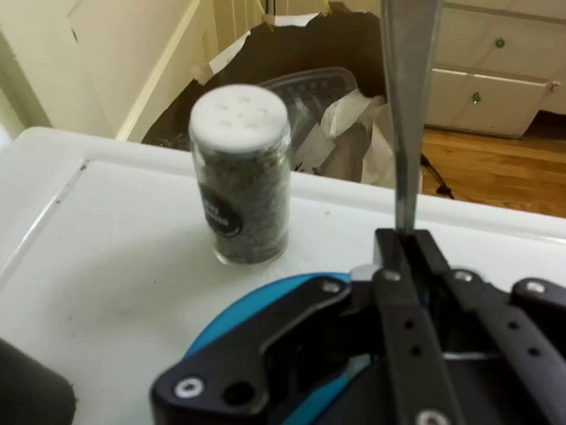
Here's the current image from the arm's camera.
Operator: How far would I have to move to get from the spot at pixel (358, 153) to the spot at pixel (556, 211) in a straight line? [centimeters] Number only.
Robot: 131.2
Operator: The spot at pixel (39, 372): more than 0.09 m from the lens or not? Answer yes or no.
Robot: Yes
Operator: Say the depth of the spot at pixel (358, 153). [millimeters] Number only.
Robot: 495
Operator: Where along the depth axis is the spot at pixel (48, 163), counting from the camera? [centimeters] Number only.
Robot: 28.5
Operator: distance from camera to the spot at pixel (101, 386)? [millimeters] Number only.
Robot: 203
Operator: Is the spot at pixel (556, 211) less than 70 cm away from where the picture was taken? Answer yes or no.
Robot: No
